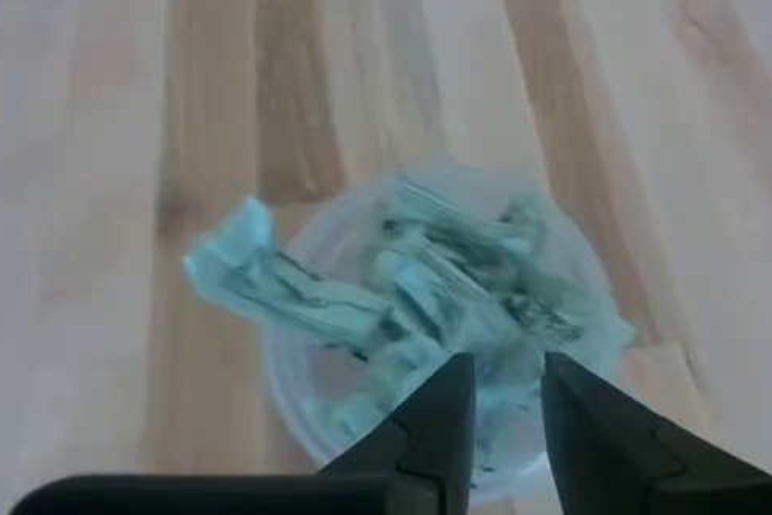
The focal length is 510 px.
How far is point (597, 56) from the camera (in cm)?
26.5
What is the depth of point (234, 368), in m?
0.20
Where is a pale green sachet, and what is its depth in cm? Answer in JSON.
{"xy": [245, 275], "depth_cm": 14.0}
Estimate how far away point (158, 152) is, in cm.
22.9
